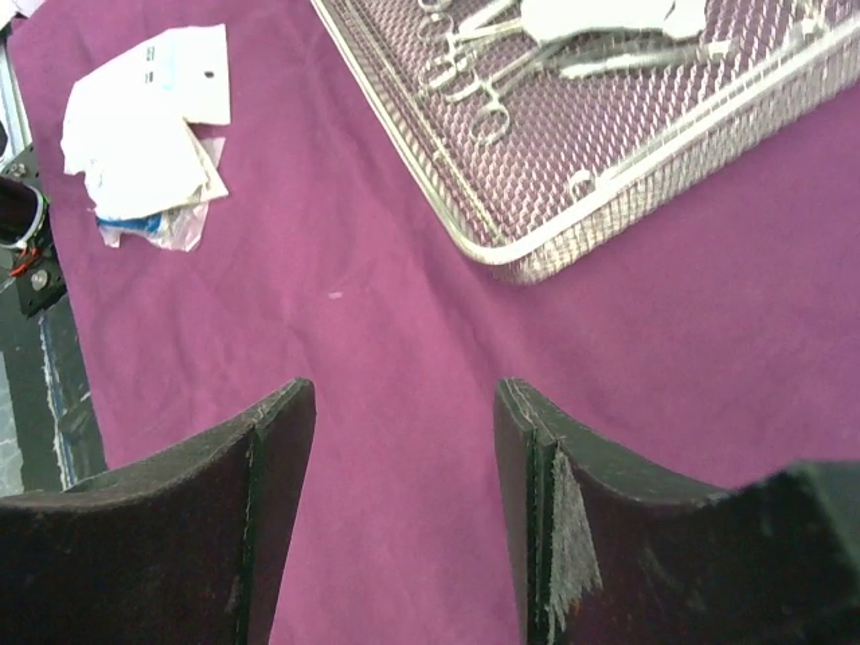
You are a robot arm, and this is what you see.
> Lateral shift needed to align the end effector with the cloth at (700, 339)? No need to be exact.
Right: 15cm
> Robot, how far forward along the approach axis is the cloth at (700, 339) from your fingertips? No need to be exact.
8cm
